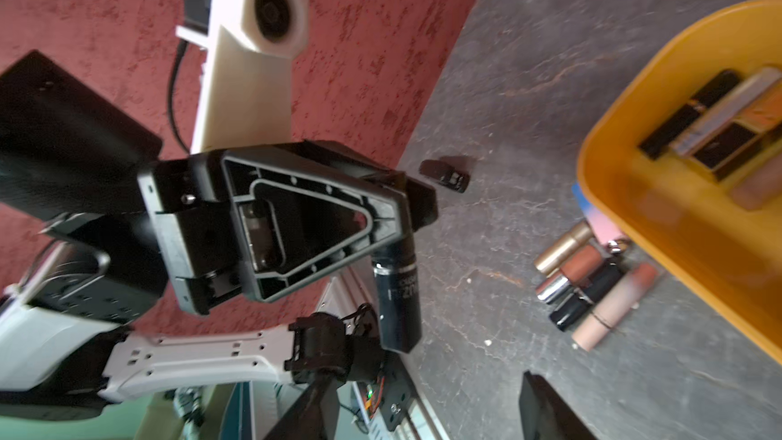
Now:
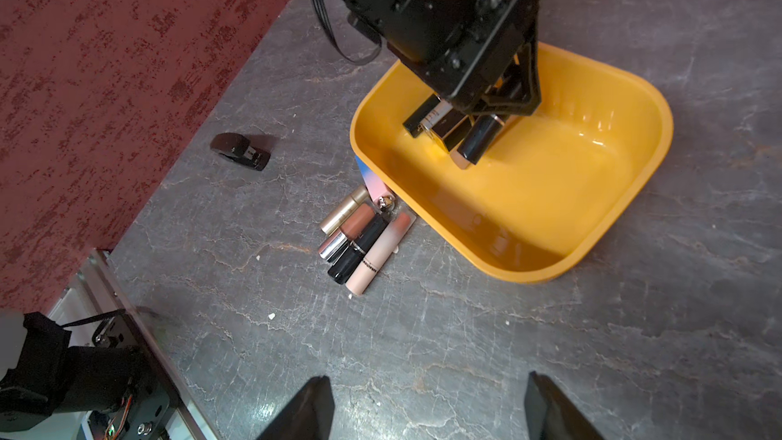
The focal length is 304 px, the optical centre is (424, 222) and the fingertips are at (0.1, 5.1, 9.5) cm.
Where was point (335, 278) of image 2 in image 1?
[557, 324]
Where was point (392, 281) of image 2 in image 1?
[632, 342]
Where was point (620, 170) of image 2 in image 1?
out of view
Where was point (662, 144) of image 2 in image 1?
out of view
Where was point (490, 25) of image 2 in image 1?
out of view
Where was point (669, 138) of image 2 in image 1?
out of view
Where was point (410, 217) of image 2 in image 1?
[656, 270]
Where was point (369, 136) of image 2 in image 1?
[596, 171]
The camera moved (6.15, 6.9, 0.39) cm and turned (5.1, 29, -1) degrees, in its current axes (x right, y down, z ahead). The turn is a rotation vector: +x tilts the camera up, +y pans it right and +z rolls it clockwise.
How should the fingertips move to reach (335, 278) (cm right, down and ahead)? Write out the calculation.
Match in image 1: (557, 324)
Lens distortion: small
Without the rotation = (557, 324) rotated by (-5.1, -29, 1) degrees = (395, 347)
Parallax in y = 347 − 278 = 69 px
Pixels from centre = 347 − 222 = 125 px
Depth = (focal length × move down − pixels from centre × move ahead) ÷ parallax = (304 × 6.9 − 125 × 0.39) ÷ 69 = (2097.6 − 48.75) ÷ 69 = 2048.85 ÷ 69 = 29.7 cm
Right of the camera ≈ -8.7 cm
Down from the camera ≈ 5.2 cm
Offset = (right, down, depth) − fingertips = (-8.7, 5.2, 29.7) − (0.1, 5.1, 9.5) = (-8.8, 0.1, 20.2) cm
Between the fingers? no
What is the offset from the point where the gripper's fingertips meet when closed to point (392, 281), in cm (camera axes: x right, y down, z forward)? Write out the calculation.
Match in image 1: (632, 342)
Lens distortion: small
Without the rotation = (632, 342) rotated by (-5.1, -29, 1) degrees = (454, 352)
Parallax in y = 352 − 281 = 71 px
Pixels from centre = 352 − 222 = 130 px
Depth = (focal length × move down − pixels from centre × move ahead) ÷ parallax = (304 × 6.9 − 130 × 0.39) ÷ 71 = (2097.6 − 50.7) ÷ 71 = 2046.9 ÷ 71 = 28.8 cm
Right of the camera ≈ -3.1 cm
Down from the camera ≈ 5.3 cm
Offset = (right, down, depth) − fingertips = (-3.1, 5.3, 28.8) − (0.1, 5.1, 9.5) = (-3.2, 0.2, 19.3) cm
Between the fingers? no
